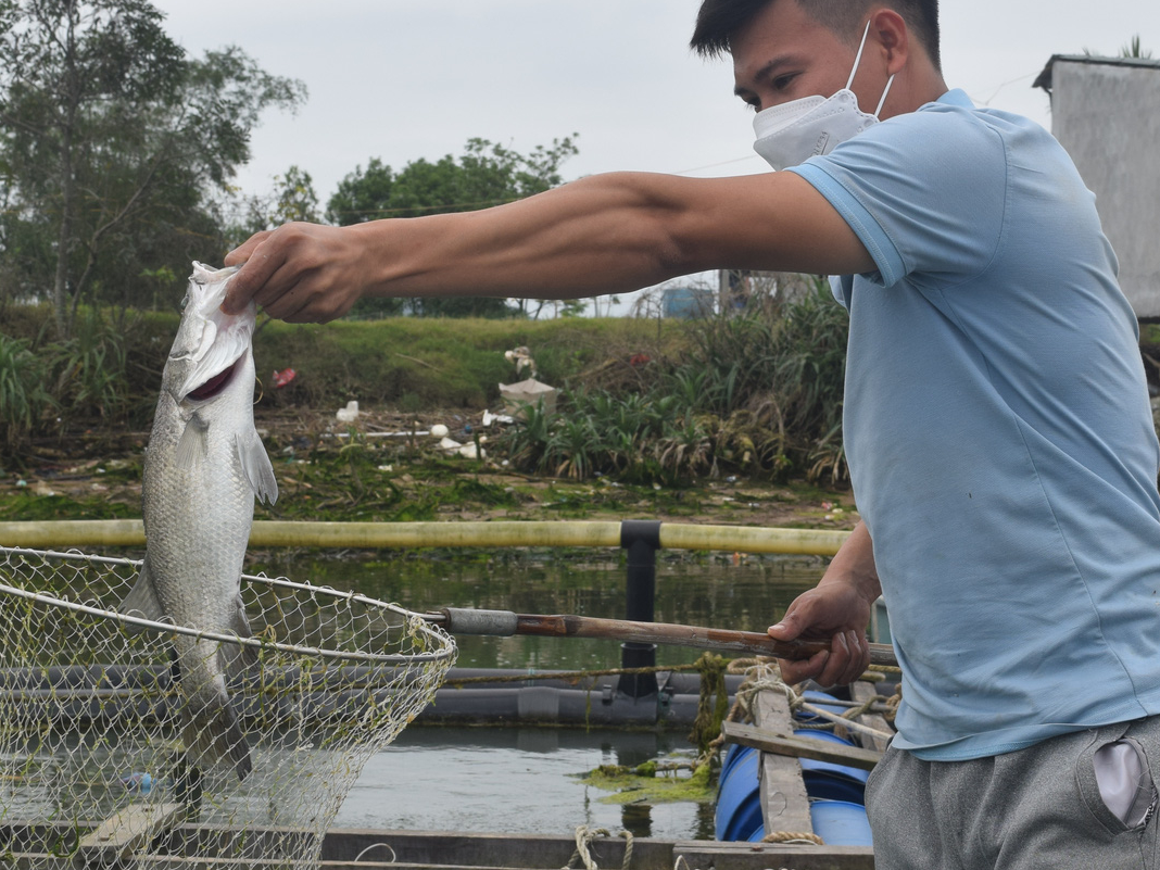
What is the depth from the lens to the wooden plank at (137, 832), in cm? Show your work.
Edges: (87, 857), (180, 804)
Actual size across the view ≈ 20.6 cm
Size in the image = √((180 - 87)² + (857 - 804)²) = 107 px
Focal length ≈ 1650 px
Depth = focal length · actual size / size in the image = 1650 · 20.6 / 107 = 317.7 cm
